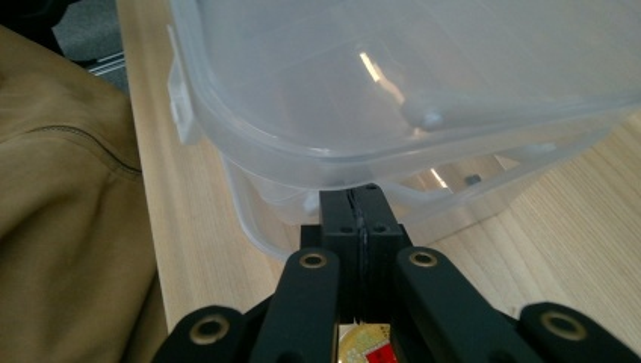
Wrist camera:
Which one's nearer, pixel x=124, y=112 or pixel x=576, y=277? pixel x=576, y=277
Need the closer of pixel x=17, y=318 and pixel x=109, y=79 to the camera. pixel x=17, y=318
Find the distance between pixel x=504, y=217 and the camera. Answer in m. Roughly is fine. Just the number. 0.24
